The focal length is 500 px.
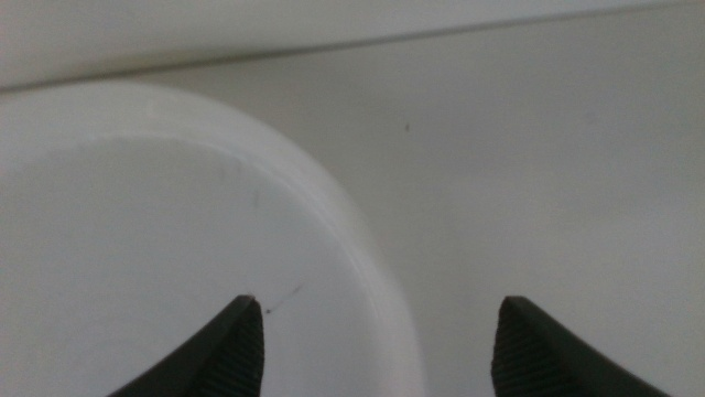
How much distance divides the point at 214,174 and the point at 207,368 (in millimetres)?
97

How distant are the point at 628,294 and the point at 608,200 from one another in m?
0.03

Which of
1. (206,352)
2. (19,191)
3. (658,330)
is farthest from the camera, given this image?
(19,191)

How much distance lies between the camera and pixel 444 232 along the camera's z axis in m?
0.16

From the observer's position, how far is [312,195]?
6.61 inches

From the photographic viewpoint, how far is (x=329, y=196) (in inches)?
6.60

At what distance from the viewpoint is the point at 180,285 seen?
165 millimetres

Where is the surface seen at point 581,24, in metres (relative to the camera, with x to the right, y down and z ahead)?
(0.081, -0.060, 0.171)

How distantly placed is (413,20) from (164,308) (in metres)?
0.13

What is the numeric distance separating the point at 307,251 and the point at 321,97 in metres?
0.05

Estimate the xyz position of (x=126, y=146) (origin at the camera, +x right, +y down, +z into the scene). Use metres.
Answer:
(-0.076, -0.019, 0.174)

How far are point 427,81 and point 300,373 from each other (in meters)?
0.11

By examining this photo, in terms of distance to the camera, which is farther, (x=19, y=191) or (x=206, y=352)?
(x=19, y=191)

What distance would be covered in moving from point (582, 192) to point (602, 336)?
0.149ft

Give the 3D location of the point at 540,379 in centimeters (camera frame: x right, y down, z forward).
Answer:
(3.6, 3.3, 9.3)

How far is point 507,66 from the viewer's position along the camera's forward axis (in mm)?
170

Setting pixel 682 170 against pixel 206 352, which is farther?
pixel 682 170

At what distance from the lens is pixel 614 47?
0.17 meters

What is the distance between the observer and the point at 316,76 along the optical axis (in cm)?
17.4

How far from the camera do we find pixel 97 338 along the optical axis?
0.16m

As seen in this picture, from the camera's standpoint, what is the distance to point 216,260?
166 millimetres

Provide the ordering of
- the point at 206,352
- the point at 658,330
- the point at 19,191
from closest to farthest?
the point at 206,352 < the point at 658,330 < the point at 19,191
